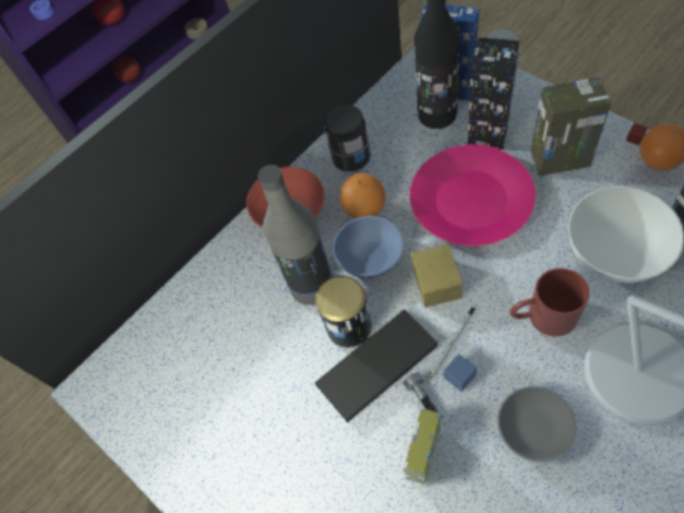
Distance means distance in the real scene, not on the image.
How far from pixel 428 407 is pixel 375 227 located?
12.87 inches

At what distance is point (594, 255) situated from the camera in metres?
1.018

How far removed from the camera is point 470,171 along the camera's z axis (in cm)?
113.9

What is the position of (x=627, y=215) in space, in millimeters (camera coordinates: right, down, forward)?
(474, -68, 1032)

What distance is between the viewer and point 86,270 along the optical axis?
3.603 ft

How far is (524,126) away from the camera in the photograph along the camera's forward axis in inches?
46.47

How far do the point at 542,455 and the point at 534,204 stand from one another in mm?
420

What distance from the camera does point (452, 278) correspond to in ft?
3.219

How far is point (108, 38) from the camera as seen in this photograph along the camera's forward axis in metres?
1.730

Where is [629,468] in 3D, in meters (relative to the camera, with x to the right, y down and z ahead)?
(0.398, 0.294, 0.848)

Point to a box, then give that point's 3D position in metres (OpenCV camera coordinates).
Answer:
(569, 125), at (0.366, -0.210, 1.011)

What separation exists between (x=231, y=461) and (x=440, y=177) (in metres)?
0.598

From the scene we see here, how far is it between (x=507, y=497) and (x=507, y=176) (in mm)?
547

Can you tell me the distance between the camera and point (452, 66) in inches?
42.73

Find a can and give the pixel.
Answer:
[344,311]

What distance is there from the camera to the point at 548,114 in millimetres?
1009

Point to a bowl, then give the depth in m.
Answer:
(626,234), 1.030 m
